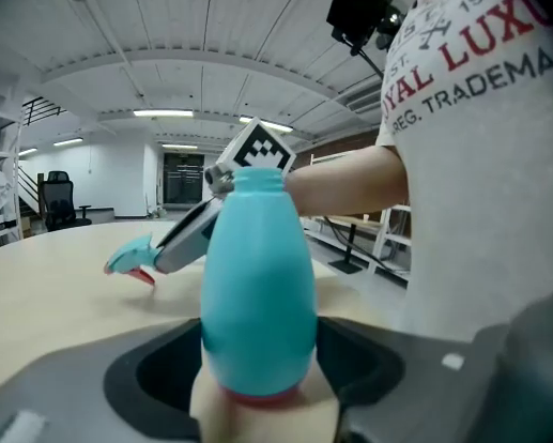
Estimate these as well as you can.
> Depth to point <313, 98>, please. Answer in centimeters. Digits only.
291
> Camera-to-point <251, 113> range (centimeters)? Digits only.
369
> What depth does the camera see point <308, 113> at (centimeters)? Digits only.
353
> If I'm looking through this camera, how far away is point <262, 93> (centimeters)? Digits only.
283
